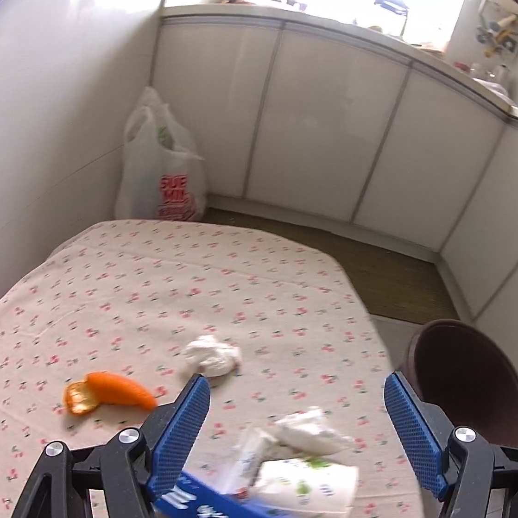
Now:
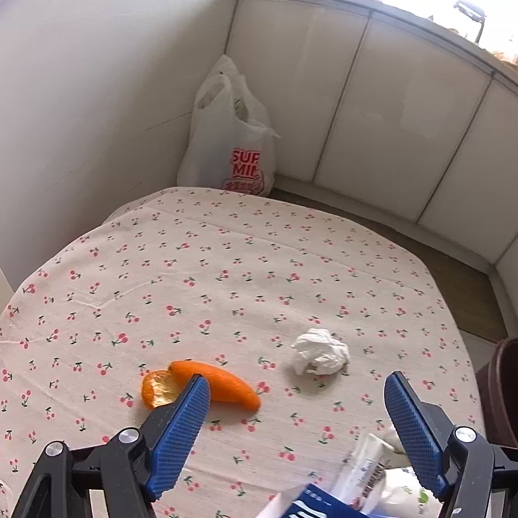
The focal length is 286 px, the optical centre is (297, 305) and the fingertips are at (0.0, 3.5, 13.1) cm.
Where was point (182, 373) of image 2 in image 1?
[96, 383]
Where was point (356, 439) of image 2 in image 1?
[242, 434]
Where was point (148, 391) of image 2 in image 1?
[69, 400]
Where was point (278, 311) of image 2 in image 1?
[178, 324]
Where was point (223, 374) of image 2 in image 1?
[126, 381]
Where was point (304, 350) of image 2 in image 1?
[191, 355]
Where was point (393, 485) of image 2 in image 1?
[268, 476]
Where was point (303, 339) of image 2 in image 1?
[190, 346]
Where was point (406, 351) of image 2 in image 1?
[303, 349]
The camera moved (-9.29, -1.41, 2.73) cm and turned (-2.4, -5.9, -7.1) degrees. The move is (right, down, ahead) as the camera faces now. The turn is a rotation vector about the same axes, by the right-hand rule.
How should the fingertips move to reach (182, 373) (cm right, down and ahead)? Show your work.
In image 1: (96, 383)
Lens distortion: too large to triangulate
Depth ≈ 22.5 cm
Right of the camera ≈ -9.8 cm
Down from the camera ≈ 5.8 cm
From the fingertips = (right, down, depth) − fingertips = (-9.8, 5.8, 22.5) − (0.0, 3.5, 13.1) = (-9.8, 2.3, 9.4) cm
Between the fingers? no
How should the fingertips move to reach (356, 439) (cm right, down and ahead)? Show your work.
In image 1: (242, 434)
Lens distortion: too large to triangulate
Depth ≈ 24.4 cm
Right of the camera ≈ 5.5 cm
Down from the camera ≈ 12.6 cm
From the fingertips = (right, down, depth) − fingertips = (5.5, 12.6, 24.4) − (0.0, 3.5, 13.1) = (5.5, 9.1, 11.3) cm
Between the fingers? no
